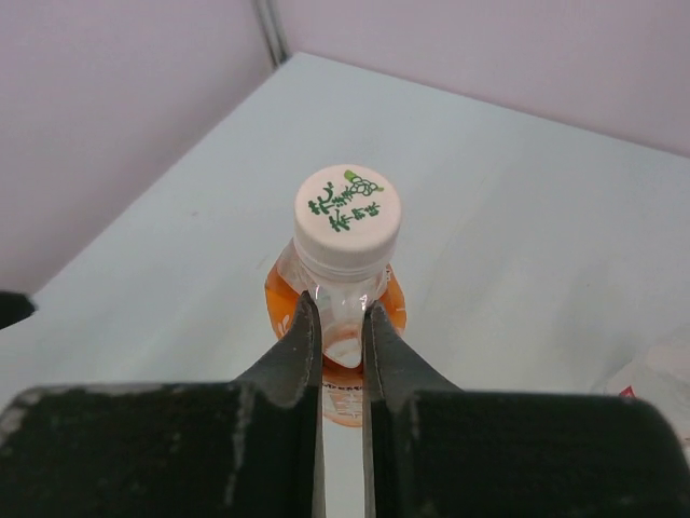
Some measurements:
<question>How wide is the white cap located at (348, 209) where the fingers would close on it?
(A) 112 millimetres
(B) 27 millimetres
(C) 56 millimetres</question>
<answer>B</answer>
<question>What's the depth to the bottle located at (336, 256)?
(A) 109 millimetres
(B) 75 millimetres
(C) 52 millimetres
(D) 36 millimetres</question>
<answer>A</answer>
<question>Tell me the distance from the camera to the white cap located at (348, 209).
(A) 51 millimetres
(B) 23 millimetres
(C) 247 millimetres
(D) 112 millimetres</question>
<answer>D</answer>
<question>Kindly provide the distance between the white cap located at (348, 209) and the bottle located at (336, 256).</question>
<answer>13 millimetres.</answer>
